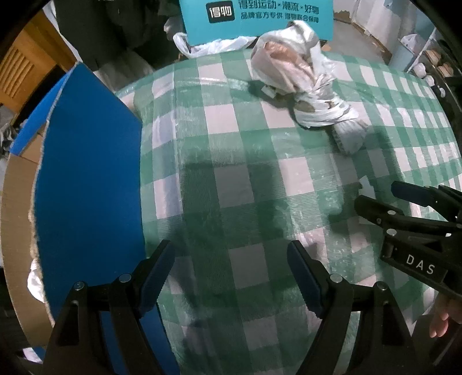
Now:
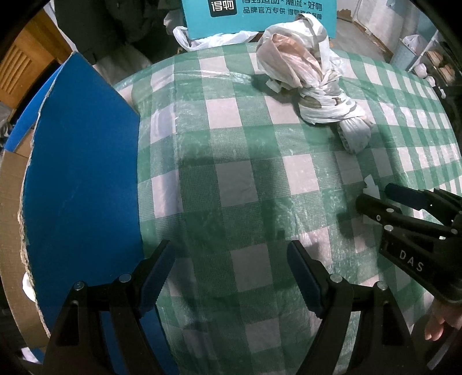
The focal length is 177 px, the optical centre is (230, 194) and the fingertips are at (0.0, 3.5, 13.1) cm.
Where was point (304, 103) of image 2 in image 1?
[298, 108]
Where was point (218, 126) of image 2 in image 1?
[216, 131]
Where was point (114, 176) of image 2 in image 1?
[118, 179]
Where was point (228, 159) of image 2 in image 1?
[226, 163]
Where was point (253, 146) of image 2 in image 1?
[249, 150]
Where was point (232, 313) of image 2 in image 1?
[231, 310]
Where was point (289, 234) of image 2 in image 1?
[285, 234]
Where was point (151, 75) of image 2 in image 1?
[152, 83]
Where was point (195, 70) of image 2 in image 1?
[194, 77]
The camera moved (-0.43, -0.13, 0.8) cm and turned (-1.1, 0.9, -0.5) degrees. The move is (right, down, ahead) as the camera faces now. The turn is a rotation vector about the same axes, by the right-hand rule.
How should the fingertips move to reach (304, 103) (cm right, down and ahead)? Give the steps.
In image 1: (298, 108)
Lens distortion: too large to triangulate
Depth by eye ≈ 13.6 cm
Right of the camera ≈ 6.7 cm
Down from the camera ≈ -8.3 cm
From the fingertips = (right, down, depth) - fingertips = (6.7, -8.3, 13.6) - (0.0, 3.5, 13.1) = (6.7, -11.8, 0.5) cm
Is that point where the fingertips would close? no
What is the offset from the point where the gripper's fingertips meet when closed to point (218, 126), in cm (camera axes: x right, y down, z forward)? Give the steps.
In image 1: (216, 131)
Lens distortion: small
Corrected for the turn = (216, 131) rotated by (1.1, -0.9, 0.5) degrees = (214, 127)
Disparity in x = 214 - 218 = -4 px, too small to triangulate
Depth by eye ≈ 15.0 cm
Right of the camera ≈ -1.1 cm
Down from the camera ≈ -6.1 cm
From the fingertips = (right, down, depth) - fingertips = (-1.1, -6.1, 15.0) - (0.0, 3.5, 13.1) = (-1.1, -9.6, 1.9) cm
Is that point where the fingertips would close? no
